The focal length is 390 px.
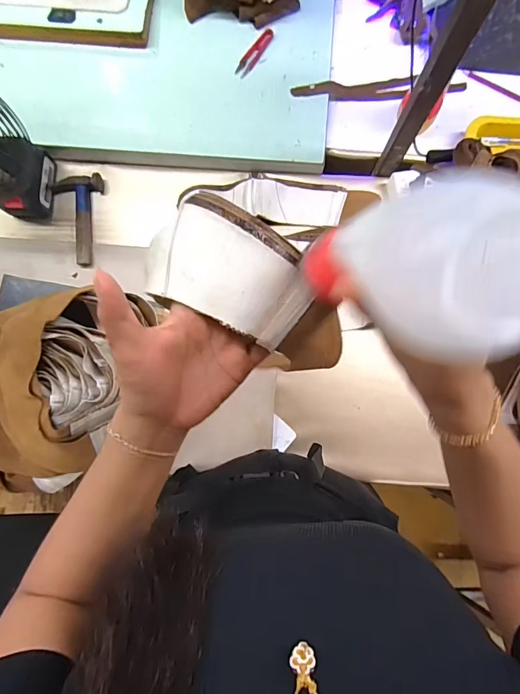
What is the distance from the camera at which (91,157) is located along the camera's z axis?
703 mm

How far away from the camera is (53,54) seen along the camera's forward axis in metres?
0.675

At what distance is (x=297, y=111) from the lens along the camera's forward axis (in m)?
0.684

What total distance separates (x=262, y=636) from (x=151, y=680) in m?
0.058

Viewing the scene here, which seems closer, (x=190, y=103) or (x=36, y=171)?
(x=36, y=171)

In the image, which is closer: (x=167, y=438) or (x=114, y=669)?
(x=114, y=669)

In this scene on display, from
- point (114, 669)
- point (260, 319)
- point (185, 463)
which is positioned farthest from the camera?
point (185, 463)

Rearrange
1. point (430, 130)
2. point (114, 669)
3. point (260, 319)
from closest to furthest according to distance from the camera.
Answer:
point (114, 669) < point (260, 319) < point (430, 130)

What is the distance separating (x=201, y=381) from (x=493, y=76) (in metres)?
0.808

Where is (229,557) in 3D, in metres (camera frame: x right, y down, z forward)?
(-0.020, 0.136, 0.251)

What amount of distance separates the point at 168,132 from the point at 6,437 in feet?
1.885

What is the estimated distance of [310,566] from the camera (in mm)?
248

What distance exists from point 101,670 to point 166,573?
0.190 feet

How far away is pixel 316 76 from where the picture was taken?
691mm

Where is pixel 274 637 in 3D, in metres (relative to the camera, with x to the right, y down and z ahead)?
(0.008, 0.155, 0.208)

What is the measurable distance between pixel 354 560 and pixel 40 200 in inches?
28.14

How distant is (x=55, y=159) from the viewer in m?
0.693

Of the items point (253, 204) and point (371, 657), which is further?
point (253, 204)

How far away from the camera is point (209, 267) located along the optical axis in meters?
0.274

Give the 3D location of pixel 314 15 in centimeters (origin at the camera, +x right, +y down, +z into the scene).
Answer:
(9.8, -59.0, 69.5)

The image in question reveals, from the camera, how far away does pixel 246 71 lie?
69.4 cm

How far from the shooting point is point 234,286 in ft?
0.901

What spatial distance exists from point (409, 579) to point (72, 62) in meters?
0.889
